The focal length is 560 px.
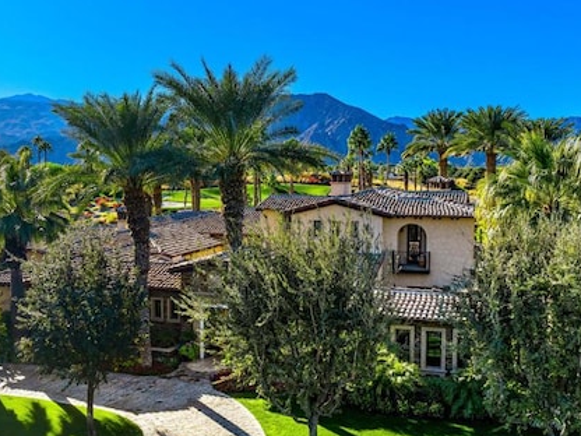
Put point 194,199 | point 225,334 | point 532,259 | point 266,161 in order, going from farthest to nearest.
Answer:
point 194,199, point 266,161, point 225,334, point 532,259

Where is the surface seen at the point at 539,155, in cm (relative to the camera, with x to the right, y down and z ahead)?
(1055, -263, 2385)

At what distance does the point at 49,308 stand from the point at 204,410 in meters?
6.28

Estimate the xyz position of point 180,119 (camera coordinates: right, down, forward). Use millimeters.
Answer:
(-4493, -4024, 22884)

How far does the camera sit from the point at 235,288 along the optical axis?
44.7ft

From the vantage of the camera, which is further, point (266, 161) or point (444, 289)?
point (266, 161)

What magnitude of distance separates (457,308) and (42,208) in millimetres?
20016

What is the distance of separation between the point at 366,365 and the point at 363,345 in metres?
0.51

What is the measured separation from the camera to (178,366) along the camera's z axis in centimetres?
2272

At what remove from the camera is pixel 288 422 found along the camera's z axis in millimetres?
17444

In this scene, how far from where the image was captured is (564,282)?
1053cm

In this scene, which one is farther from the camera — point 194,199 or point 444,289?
point 194,199

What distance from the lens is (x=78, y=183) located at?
22905 mm

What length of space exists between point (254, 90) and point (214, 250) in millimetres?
11743

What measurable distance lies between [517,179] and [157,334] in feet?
55.5

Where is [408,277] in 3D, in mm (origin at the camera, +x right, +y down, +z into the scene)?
(5991, 3023, 28433)

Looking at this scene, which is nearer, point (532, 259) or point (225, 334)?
point (532, 259)

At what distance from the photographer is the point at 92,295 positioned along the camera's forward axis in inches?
606

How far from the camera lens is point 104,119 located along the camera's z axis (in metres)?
21.9

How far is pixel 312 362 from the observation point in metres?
13.3

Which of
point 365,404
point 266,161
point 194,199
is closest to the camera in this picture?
point 365,404

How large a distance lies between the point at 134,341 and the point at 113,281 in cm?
191

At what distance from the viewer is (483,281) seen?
11568 mm
